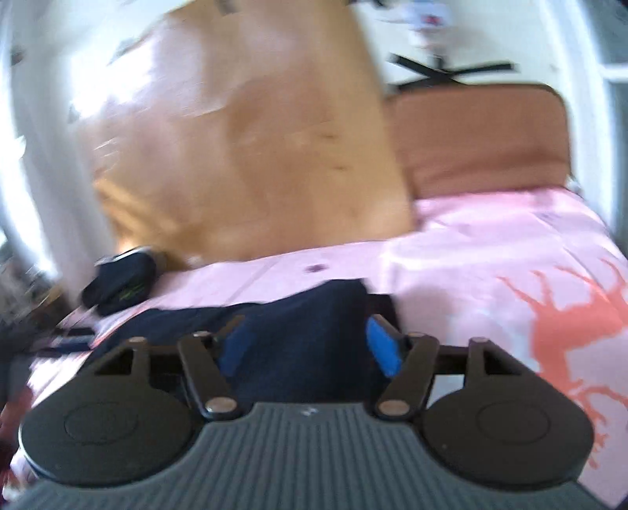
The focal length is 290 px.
| depth reading for the surface at x=236, y=139 (cm) | 41.5 |
| estimated depth of the surface at x=320, y=71 (cm) | 35.1 |
| the surface at x=366, y=21 camera distance (cm) | 30.6 |
| measured depth of the surface at x=534, y=116 (cm) | 30.5 |
| the surface at x=427, y=55 z distance from camera (cm) | 31.6 |
| est. distance the surface at x=534, y=116 to the surface at x=366, y=21 (cm) | 28.9 |
